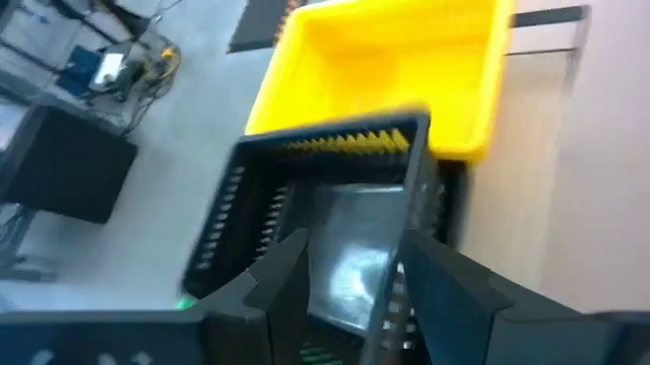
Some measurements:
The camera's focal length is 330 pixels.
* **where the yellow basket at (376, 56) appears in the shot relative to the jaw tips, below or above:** above
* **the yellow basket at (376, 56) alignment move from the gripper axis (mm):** right by 61, up by 70
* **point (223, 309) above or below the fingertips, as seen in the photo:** below
